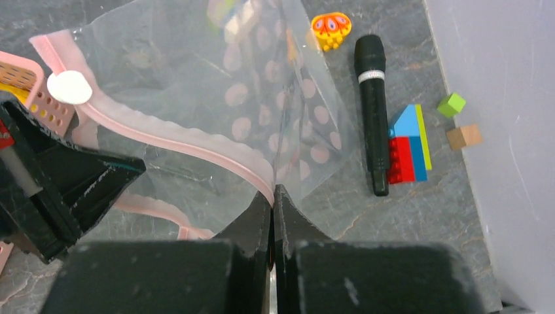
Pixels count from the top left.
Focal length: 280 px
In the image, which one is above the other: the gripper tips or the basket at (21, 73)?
The basket at (21, 73).
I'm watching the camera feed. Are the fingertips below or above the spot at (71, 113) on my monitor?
Below.
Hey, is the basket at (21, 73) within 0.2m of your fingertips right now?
Nope.
